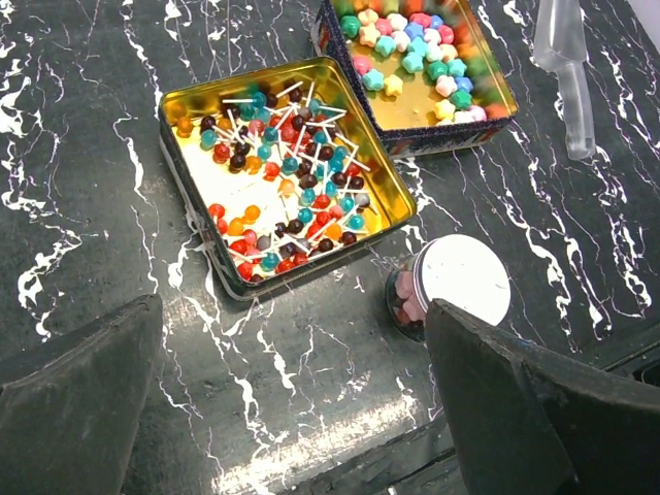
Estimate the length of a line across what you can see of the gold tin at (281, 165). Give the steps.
Real size ≈ 17.8 cm
Opposite edges: (188, 210), (370, 124)
Size in the image = √((370 - 188)² + (210 - 124)²) = 201 px
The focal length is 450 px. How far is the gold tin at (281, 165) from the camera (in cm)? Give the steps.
Distance from the camera = focal length × real size / size in the image = 450 × 17.8 / 201 = 39.9 cm
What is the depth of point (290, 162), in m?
0.407
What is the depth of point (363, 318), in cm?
39.5
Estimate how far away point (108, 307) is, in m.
0.342
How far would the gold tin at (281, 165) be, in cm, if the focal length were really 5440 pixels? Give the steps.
Distance from the camera = focal length × real size / size in the image = 5440 × 17.8 / 201 = 481.8 cm
